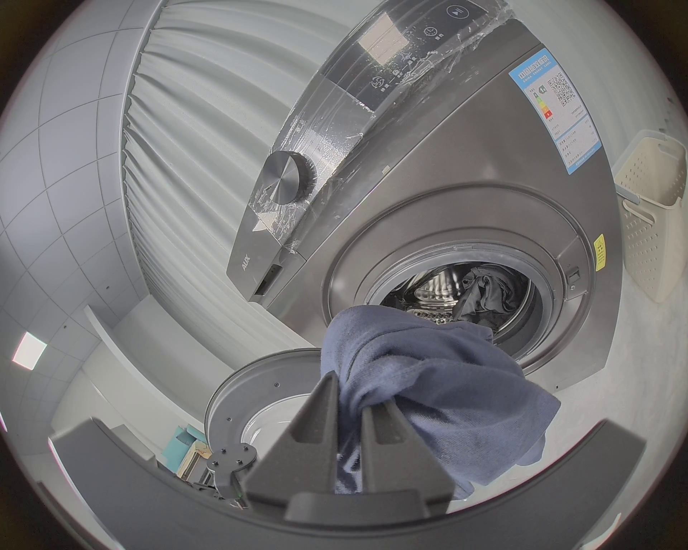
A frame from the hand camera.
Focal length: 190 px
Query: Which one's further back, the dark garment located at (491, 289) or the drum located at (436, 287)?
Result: The drum
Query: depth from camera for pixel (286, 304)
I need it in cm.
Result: 35.1 cm
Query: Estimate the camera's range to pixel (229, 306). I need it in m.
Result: 1.520 m
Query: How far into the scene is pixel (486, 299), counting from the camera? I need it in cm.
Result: 40.0 cm
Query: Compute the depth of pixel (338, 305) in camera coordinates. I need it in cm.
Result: 31.7 cm
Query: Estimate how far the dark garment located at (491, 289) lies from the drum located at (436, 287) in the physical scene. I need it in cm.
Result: 19.7 cm
